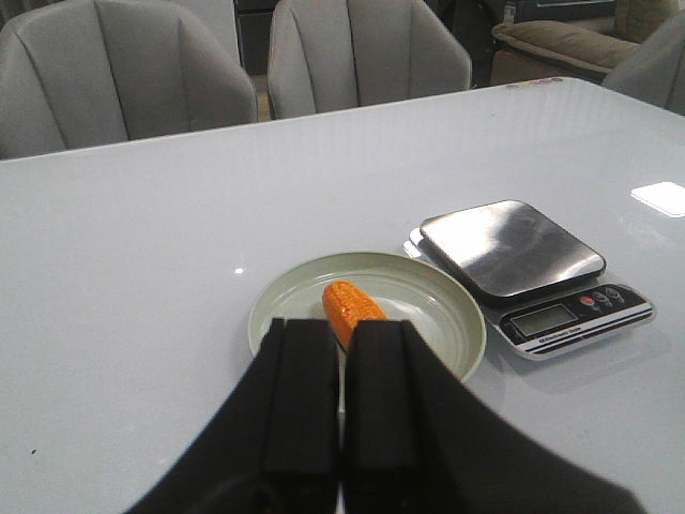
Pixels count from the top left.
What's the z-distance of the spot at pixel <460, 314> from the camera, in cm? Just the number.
45.9

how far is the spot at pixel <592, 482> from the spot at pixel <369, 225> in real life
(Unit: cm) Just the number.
56.1

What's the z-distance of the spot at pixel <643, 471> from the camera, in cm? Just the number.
35.6

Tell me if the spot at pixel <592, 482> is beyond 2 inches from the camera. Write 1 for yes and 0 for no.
1

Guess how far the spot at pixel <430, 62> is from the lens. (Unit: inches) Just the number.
48.2

